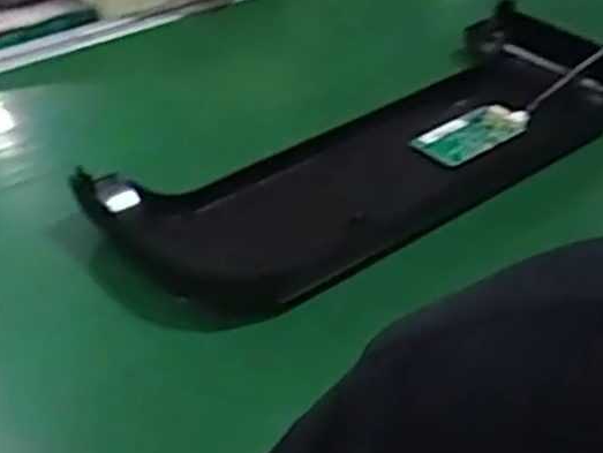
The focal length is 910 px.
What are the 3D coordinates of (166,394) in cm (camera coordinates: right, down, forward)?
(-9.2, 11.5, 61.4)

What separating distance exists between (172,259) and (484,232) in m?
0.24

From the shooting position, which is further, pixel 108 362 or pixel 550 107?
pixel 550 107

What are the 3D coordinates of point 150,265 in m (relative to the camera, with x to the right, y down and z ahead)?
(-0.108, 0.028, 0.645)

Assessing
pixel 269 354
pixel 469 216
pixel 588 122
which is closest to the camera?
pixel 269 354

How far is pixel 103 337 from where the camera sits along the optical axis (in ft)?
2.04

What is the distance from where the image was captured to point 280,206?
2.396 feet

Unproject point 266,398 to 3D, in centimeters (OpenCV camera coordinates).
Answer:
(-2.4, 11.8, 62.3)

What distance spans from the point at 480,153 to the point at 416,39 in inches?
29.69

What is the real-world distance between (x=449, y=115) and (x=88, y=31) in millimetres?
411

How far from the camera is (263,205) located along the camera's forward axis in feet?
2.36

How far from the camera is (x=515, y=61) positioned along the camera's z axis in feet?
2.99

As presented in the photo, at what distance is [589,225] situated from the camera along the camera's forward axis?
74.2cm

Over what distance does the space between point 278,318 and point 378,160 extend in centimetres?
20.8

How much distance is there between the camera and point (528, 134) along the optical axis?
804 millimetres

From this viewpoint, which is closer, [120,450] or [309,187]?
[120,450]

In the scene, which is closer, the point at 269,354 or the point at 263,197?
the point at 269,354

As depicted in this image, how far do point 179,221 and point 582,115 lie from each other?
0.37 meters

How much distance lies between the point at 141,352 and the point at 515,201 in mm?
329

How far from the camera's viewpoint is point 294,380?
62.4 centimetres

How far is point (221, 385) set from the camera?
61.6cm

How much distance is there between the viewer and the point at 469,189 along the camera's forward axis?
751 mm

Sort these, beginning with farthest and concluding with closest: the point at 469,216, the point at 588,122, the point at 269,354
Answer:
the point at 588,122, the point at 469,216, the point at 269,354
